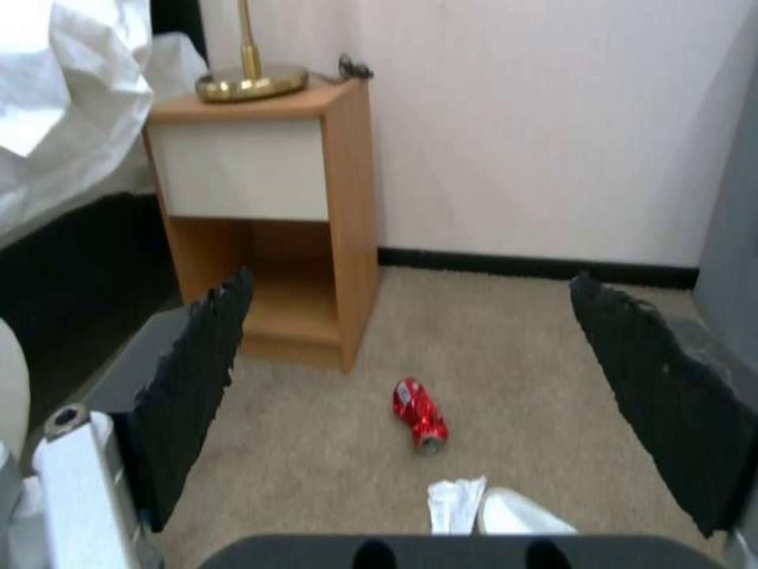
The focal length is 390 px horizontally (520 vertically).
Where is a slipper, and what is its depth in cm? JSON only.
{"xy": [521, 514], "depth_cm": 57.2}
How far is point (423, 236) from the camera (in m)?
1.12
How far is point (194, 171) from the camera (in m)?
0.76
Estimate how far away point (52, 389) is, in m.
0.79
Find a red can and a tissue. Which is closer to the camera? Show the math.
Red can: at (419, 415), depth ≈ 71.6 cm
Tissue: at (454, 502), depth ≈ 62.1 cm
Compare the depths: 62.1 < 71.6
Answer: tissue
